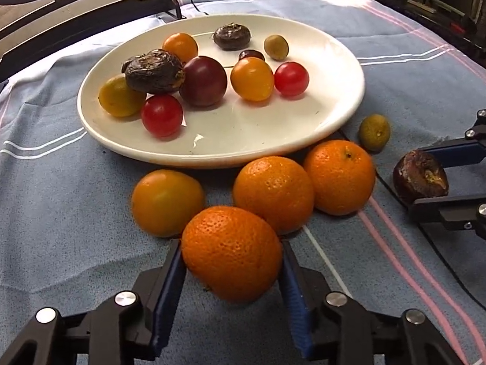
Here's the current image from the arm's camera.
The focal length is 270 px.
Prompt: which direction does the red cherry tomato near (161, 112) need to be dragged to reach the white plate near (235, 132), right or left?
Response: right

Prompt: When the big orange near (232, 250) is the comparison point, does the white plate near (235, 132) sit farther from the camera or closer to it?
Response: farther

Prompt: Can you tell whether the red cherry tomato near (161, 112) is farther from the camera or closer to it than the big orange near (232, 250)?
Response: farther

